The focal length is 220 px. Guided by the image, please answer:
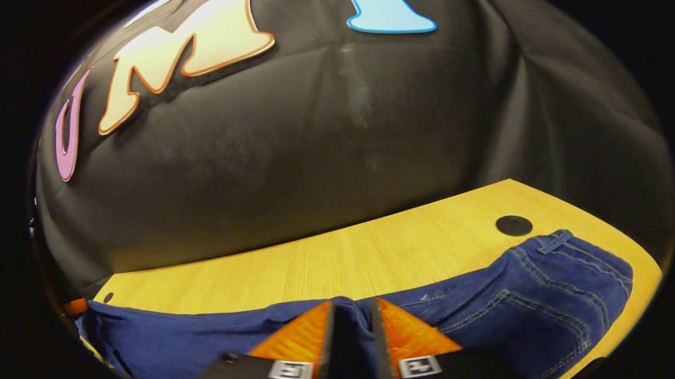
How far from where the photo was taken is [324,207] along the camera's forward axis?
0.376 meters

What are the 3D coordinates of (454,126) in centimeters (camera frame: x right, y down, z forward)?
(22.9, -14.8, 37.7)

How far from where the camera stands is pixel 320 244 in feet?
1.036

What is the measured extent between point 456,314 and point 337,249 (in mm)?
195

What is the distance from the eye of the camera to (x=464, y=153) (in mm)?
398

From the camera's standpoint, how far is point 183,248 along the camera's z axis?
1.141 feet

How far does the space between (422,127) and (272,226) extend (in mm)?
336

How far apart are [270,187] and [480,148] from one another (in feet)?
1.447

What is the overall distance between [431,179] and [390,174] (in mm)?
91

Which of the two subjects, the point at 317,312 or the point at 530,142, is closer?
the point at 317,312

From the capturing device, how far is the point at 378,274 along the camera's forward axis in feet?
0.721

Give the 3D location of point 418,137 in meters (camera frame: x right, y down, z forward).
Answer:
(0.144, -0.111, 0.368)

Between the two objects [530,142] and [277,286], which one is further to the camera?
[530,142]

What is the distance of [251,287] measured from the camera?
0.238 meters

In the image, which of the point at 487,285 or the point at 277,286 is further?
the point at 277,286

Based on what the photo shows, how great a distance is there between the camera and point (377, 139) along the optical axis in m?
0.357

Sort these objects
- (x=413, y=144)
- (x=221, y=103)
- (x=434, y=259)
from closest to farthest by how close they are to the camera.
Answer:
(x=434, y=259) < (x=221, y=103) < (x=413, y=144)

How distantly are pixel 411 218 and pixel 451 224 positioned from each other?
0.068m

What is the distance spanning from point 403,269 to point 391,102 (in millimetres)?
298

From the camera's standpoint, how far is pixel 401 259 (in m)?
0.236

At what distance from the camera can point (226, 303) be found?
21.1cm

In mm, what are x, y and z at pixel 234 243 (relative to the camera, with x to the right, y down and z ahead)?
(-192, 110, 363)

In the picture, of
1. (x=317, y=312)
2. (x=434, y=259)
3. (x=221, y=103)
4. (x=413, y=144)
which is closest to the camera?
(x=317, y=312)
